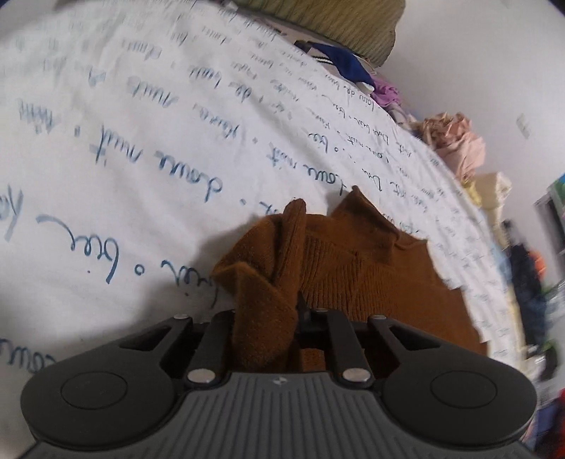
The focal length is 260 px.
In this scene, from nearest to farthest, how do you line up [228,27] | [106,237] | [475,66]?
[106,237] → [228,27] → [475,66]

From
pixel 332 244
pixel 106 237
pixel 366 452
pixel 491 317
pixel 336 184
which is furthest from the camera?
pixel 491 317

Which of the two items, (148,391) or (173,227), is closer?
(148,391)

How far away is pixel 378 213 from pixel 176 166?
0.183m

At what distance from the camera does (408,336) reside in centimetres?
7.5

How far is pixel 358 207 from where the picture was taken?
0.786 feet

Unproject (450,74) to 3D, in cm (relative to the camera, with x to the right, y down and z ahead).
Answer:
(133.6, -125.2, 145.9)

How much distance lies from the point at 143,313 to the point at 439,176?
0.677m

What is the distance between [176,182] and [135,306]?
0.079 metres

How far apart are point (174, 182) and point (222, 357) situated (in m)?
0.116

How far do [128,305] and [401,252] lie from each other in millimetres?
268

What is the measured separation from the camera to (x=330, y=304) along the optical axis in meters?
0.172

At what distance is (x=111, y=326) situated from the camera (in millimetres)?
96

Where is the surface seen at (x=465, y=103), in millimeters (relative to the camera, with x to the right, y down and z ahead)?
(1446, -1021, 1491)

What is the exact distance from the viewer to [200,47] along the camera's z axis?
0.768ft

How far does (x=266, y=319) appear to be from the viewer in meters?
0.089

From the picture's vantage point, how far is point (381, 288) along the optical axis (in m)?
0.214

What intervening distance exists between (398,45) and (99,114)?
234.9 centimetres

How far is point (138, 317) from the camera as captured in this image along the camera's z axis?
0.105 m

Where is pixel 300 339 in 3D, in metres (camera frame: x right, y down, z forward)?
(0.008, 0.040, 0.096)

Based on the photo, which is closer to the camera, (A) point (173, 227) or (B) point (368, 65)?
(A) point (173, 227)

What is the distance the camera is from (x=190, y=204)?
152 mm

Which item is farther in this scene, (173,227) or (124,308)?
(173,227)
